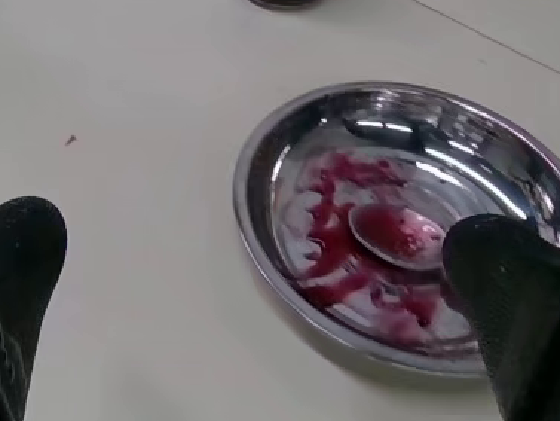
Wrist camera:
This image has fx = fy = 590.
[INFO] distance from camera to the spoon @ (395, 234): 24.2 centimeters.
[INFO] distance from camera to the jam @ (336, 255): 23.1 centimeters.
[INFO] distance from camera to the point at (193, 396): 19.5 centimeters.
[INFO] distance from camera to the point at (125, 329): 20.6 centimeters.
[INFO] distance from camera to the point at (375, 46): 33.5 centimeters.
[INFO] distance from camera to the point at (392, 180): 26.2 centimeters.
